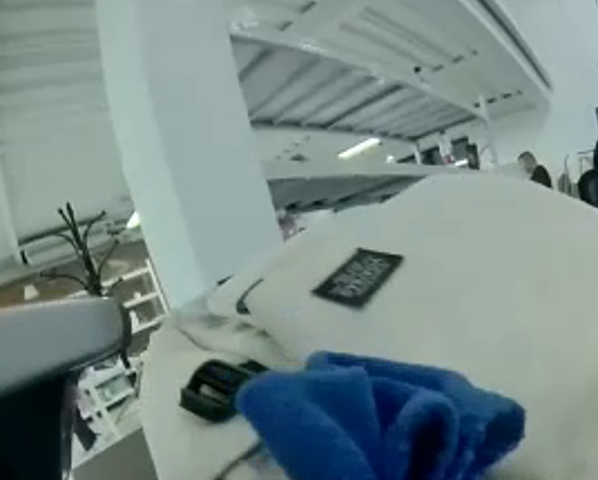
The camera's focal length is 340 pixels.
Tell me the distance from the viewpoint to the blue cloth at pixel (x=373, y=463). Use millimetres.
Close to 68 mm.
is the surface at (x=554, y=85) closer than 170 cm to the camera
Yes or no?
no
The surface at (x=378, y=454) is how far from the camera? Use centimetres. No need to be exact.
I'd say 7 cm.
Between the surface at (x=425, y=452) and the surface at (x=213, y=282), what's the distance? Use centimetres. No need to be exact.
Straight line: 63 cm.
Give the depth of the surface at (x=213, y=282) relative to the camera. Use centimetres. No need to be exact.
Close to 66 cm.
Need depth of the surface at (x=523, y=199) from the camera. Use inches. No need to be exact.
About 8 in.
